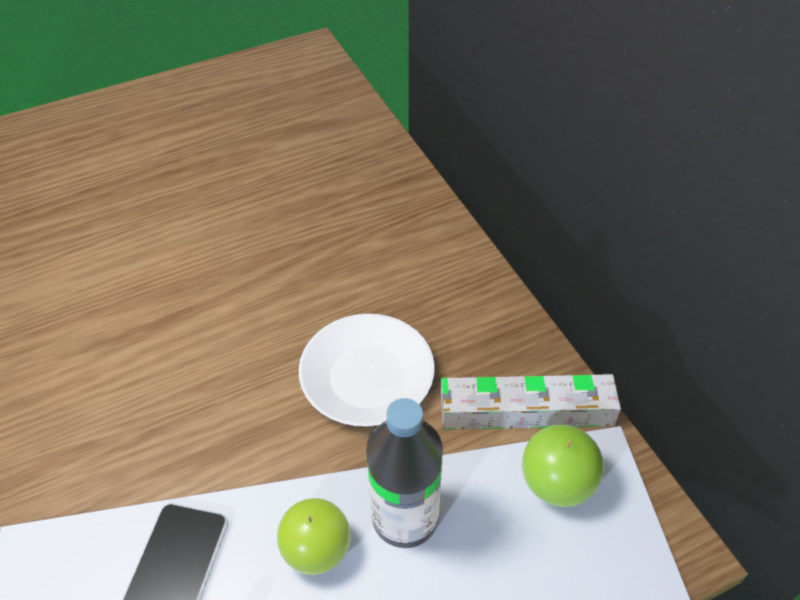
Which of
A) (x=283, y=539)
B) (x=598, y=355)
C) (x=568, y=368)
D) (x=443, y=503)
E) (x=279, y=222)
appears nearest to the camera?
(x=283, y=539)

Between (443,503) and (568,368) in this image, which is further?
(568,368)

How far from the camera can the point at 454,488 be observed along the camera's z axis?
0.842 meters

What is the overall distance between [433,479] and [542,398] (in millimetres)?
207

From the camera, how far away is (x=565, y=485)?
30.64 inches

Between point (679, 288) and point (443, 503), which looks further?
point (679, 288)

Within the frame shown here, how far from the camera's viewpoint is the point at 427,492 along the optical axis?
2.366ft

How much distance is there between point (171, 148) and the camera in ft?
3.914

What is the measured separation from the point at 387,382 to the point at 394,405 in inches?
9.88

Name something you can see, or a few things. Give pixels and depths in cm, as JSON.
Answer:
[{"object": "plate", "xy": [365, 368], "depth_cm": 93.7}, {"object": "box", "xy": [529, 402], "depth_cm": 86.7}]

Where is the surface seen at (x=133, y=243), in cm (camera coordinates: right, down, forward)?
(-35.3, -7.5, 107.2)

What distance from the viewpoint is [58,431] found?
35.13 inches

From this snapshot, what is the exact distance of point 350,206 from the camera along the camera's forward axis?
3.651 ft

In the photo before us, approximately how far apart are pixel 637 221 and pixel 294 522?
0.578m

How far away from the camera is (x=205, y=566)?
78.4cm

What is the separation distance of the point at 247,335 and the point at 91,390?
0.611 feet

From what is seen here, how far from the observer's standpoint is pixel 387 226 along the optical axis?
1.088 metres

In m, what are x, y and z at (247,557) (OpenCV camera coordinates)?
(-0.150, 0.254, 0.797)
